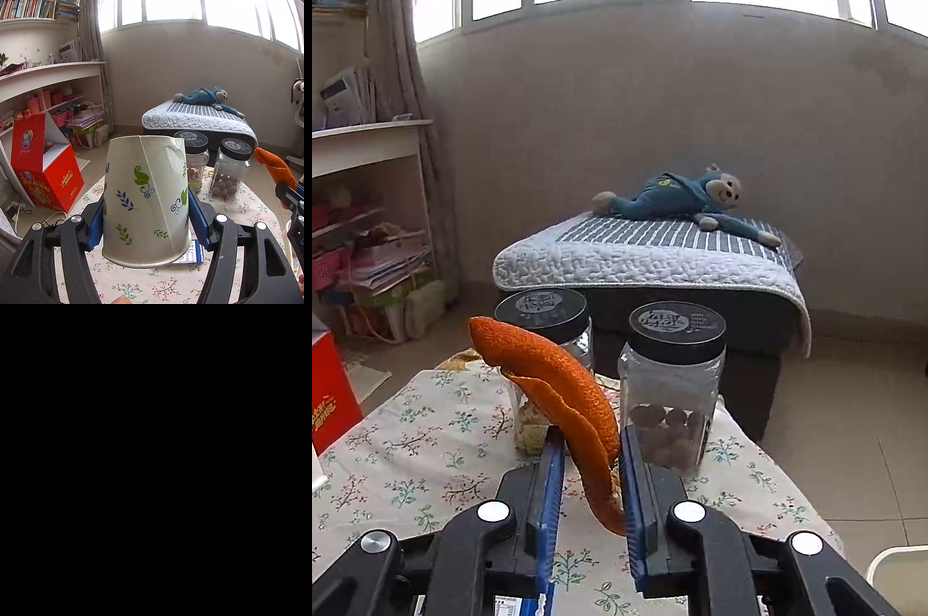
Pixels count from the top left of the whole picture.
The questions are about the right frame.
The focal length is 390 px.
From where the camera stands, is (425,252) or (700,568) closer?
(700,568)

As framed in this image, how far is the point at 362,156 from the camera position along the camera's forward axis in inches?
35.45

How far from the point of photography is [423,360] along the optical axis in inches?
42.56

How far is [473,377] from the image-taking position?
51.9 cm

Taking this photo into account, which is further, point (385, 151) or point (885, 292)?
point (885, 292)

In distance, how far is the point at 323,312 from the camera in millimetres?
1160

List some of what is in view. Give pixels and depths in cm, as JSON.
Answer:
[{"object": "curled orange peel", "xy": [560, 393], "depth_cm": 11.3}, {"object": "floral tablecloth", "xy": [444, 474], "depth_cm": 36.5}]

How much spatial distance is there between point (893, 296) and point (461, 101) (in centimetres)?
165.0

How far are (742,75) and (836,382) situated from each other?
3.020 ft

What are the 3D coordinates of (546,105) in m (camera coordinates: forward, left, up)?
(1.117, 0.228, 0.666)

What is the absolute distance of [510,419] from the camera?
0.454m

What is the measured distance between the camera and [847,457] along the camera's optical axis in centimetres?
69.7

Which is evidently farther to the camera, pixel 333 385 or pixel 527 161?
pixel 527 161

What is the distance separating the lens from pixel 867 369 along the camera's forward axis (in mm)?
996

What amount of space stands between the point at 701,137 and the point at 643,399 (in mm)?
958

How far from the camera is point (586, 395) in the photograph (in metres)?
0.113

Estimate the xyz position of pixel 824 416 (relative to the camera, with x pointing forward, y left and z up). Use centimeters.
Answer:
(82.4, -50.7, -25.4)

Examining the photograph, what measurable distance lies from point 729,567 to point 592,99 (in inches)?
49.11
